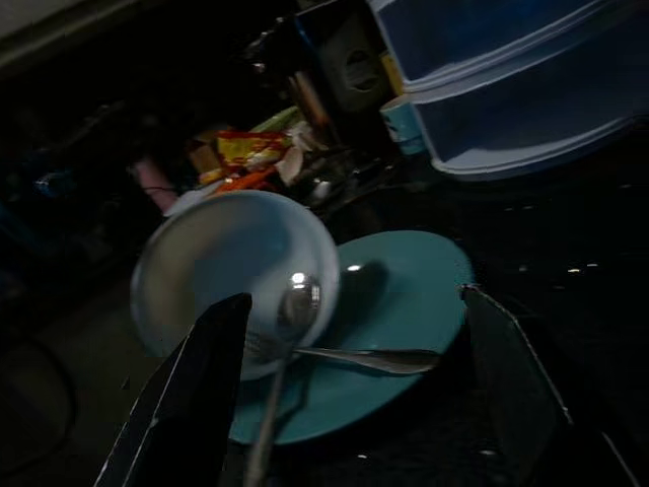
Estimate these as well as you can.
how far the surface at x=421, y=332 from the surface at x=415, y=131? 40.3 cm
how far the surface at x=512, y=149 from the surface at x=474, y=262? 16.0 cm
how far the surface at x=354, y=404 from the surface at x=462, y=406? 6.0 cm
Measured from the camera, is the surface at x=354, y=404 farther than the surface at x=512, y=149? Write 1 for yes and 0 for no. 0
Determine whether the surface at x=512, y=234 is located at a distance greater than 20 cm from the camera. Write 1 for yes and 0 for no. 1
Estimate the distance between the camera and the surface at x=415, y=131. 60.4 cm
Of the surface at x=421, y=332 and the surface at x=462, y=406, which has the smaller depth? the surface at x=462, y=406
